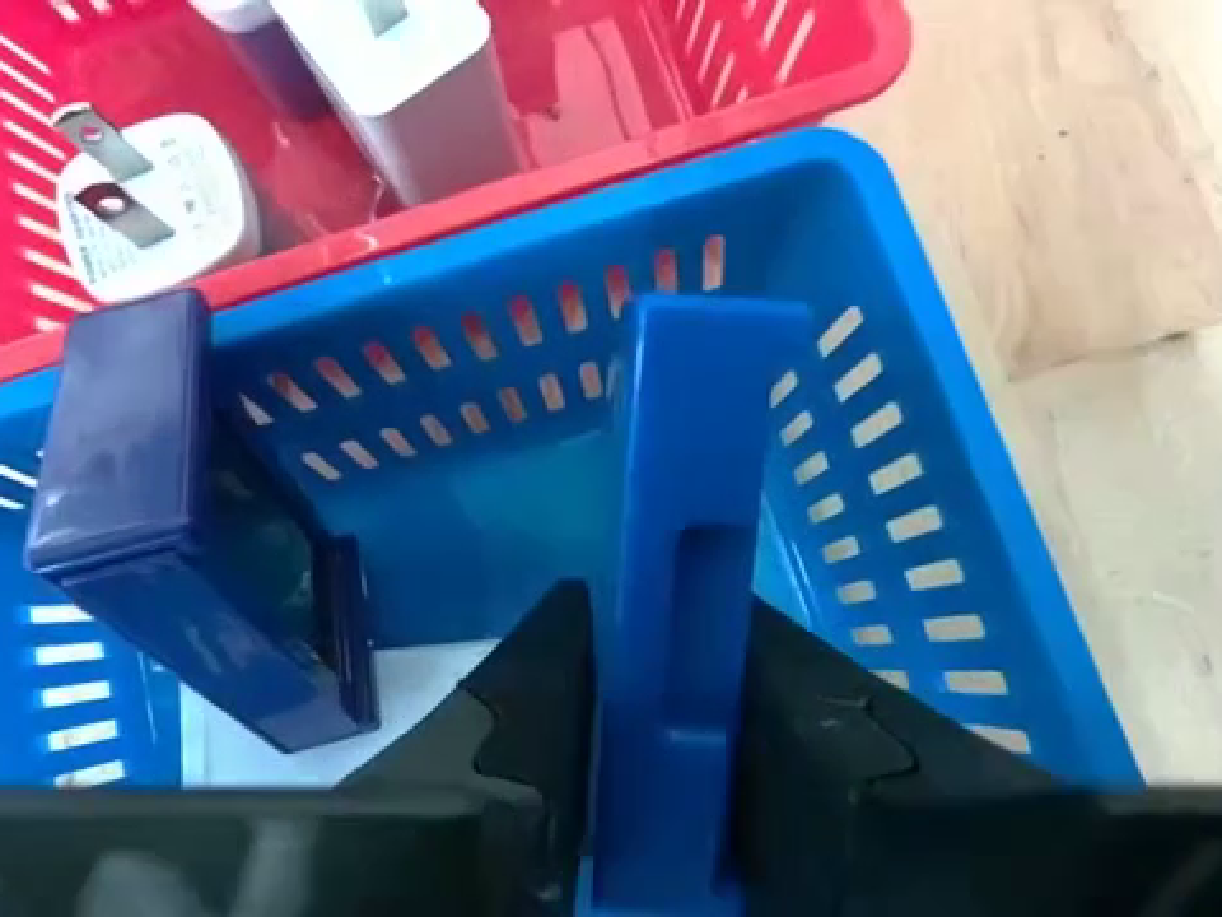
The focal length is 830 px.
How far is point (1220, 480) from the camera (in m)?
0.143
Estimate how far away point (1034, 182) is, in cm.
15.6
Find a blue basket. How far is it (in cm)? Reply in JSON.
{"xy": [413, 380], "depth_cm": 12.3}
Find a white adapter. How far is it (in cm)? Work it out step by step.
Pixel: (151, 192)
Edge pixels: (59, 211), (246, 173)
Apparent size = √((246 - 59)² + (211 - 173)²) = 191 px
Physical size ≈ 3.0 cm
Distance from the camera = focal length × physical size / apparent size = 830 × 3.0 / 191 = 13.0 cm
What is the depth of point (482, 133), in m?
0.129
